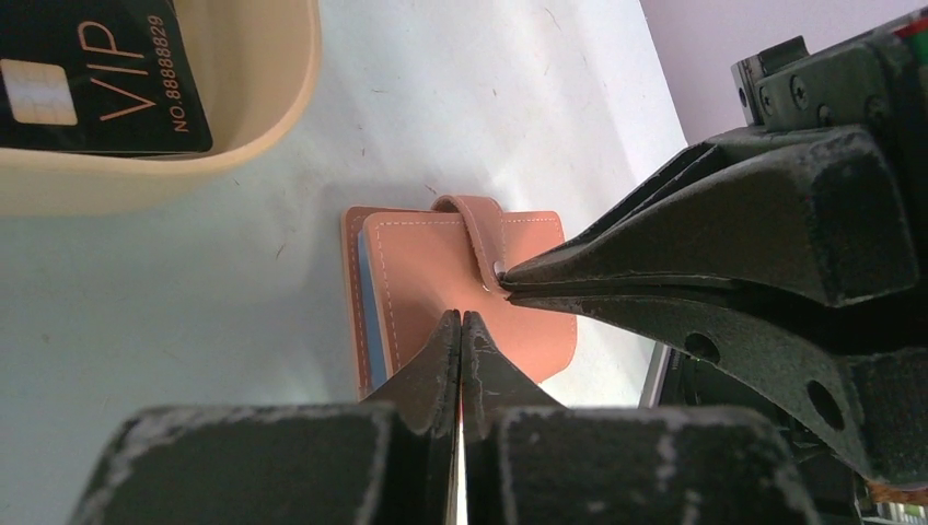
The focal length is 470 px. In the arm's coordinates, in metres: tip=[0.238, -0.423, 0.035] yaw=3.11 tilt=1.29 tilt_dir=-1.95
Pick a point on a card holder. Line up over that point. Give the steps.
Card holder: pixel (427, 257)
Going straight down, the gripper lands at: (461, 319)
Offset right in the picture ≈ -0.010 m
Offset up in the picture ≈ 0.020 m
Picture right, in the arm's axes = (cos(yaw), sin(yaw)) = (cos(3.11), sin(3.11)) = (-1.000, 0.032)
Picture up, in the arm's axes = (-sin(yaw), cos(yaw)) = (-0.032, -1.000)
Move = offset right × picture right + offset up × picture up = -0.010 × (-1.000, 0.032) + 0.020 × (-0.032, -1.000) = (0.009, -0.020) m
New position = tip + move = (0.238, -0.423) + (0.009, -0.020) = (0.247, -0.443) m
Length of the move = √(0.009² + (-0.020)²) = 0.022 m
Lined up already (within 0.02 m)? 0.022 ≥ 0.02, so no
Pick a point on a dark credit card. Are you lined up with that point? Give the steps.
Dark credit card: pixel (97, 90)
Going straight down, the gripper lands at: (461, 319)
Offset right in the picture ≈ -0.099 m
Offset up in the picture ≈ 0.035 m
Picture right, in the arm's axes = (cos(yaw), sin(yaw)) = (cos(3.11), sin(3.11)) = (-1.000, 0.032)
Picture up, in the arm's axes = (-sin(yaw), cos(yaw)) = (-0.032, -1.000)
Move = offset right × picture right + offset up × picture up = -0.099 × (-1.000, 0.032) + 0.035 × (-0.032, -1.000) = (0.098, -0.038) m
New position = tip + move = (0.238, -0.423) + (0.098, -0.038) = (0.336, -0.461) m
Length of the move = √(0.098² + (-0.038)²) = 0.105 m
Lined up (within 0.02 m)? 0.105 ≥ 0.02, so no
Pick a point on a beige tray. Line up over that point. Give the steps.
Beige tray: pixel (253, 41)
Going straight down, the gripper lands at: (461, 319)
Offset right in the picture ≈ -0.073 m
Offset up in the picture ≈ 0.061 m
Picture right, in the arm's axes = (cos(yaw), sin(yaw)) = (cos(3.11), sin(3.11)) = (-1.000, 0.032)
Picture up, in the arm's axes = (-sin(yaw), cos(yaw)) = (-0.032, -1.000)
Move = offset right × picture right + offset up × picture up = -0.073 × (-1.000, 0.032) + 0.061 × (-0.032, -1.000) = (0.071, -0.063) m
New position = tip + move = (0.238, -0.423) + (0.071, -0.063) = (0.309, -0.486) m
Length of the move = √(0.071² + (-0.063)²) = 0.095 m
Lined up already (within 0.02 m)? 0.095 ≥ 0.02, so no
